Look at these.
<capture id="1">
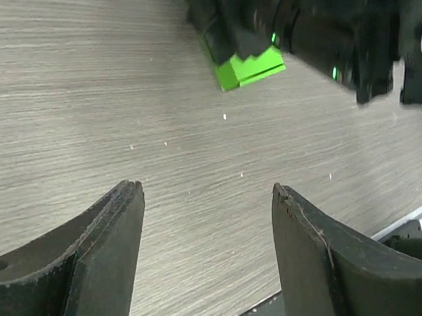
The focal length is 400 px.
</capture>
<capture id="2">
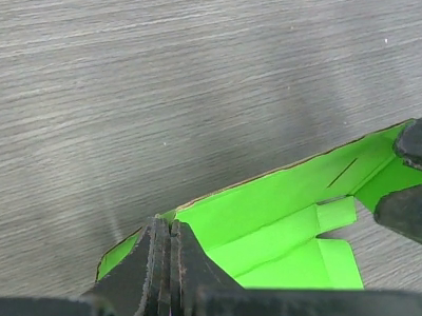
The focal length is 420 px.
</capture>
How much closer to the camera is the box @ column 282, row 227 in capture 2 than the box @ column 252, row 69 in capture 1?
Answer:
13.3cm
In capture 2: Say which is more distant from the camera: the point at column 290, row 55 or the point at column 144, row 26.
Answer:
the point at column 290, row 55
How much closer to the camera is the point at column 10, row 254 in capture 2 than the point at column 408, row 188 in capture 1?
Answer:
44.2cm
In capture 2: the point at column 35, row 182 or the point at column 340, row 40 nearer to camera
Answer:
the point at column 35, row 182
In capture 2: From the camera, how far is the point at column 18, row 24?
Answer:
23.9cm
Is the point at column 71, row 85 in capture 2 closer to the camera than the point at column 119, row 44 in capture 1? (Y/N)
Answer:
Y
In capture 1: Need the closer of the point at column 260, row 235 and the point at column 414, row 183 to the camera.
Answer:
the point at column 260, row 235
